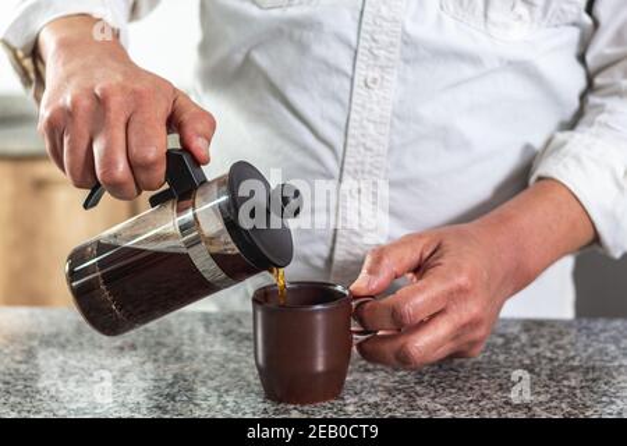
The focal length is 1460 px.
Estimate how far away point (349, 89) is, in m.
1.144
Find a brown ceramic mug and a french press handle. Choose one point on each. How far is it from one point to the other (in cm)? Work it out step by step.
Brown ceramic mug: at (304, 340), depth: about 94.2 cm
French press handle: at (174, 180), depth: about 95.0 cm
Difference in the image plane: about 13.3 cm
Depth difference = 95.0 - 94.2 = 0.8 cm
Distance = sqrt(difference in the image plane^2 + depth difference^2) = sqrt(13.3^2 + 0.8^2) = 13.3 cm
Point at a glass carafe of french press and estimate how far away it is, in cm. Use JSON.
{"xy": [183, 244], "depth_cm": 93.5}
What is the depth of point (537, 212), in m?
1.077
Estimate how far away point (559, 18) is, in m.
1.163
